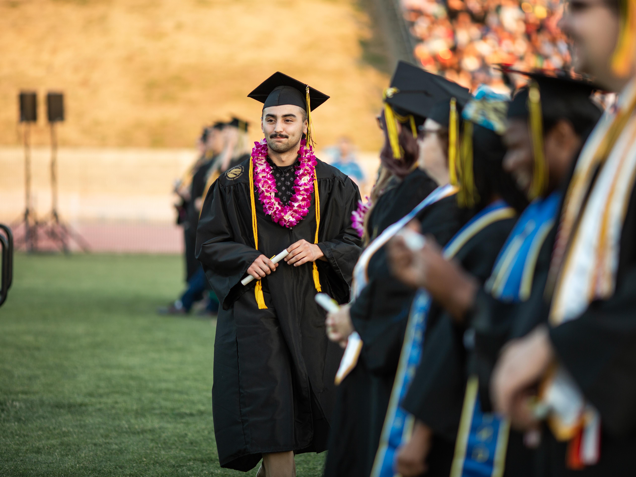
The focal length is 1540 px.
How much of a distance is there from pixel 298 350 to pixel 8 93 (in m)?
55.7

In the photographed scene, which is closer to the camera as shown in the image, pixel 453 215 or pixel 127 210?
pixel 453 215

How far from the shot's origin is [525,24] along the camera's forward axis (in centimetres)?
6270

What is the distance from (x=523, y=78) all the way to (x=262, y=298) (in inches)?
827

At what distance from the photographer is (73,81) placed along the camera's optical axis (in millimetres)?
65193

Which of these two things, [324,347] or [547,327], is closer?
[547,327]

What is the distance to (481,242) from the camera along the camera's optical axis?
4.23 m

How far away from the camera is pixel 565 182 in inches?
139

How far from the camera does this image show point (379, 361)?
200 inches

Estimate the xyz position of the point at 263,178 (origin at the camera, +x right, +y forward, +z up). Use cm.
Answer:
(-30, 851, 33)

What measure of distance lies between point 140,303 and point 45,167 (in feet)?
102

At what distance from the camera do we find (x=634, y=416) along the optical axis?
116 inches

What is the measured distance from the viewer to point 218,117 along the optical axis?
5959 cm

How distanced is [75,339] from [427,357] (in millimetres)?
12799

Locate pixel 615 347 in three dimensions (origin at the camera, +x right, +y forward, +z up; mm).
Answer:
(565, 2920, -207)

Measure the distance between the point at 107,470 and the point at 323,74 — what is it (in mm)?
59594

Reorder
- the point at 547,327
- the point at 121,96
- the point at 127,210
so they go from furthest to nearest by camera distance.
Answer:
the point at 121,96 → the point at 127,210 → the point at 547,327

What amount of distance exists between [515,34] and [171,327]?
45265 mm

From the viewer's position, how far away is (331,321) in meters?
5.60

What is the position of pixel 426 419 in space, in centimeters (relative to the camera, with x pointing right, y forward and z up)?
(29, 418, -49)

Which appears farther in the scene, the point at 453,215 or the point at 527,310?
the point at 453,215

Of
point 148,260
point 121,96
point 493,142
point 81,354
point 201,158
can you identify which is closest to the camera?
point 493,142

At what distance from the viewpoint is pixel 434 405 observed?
4.16 meters
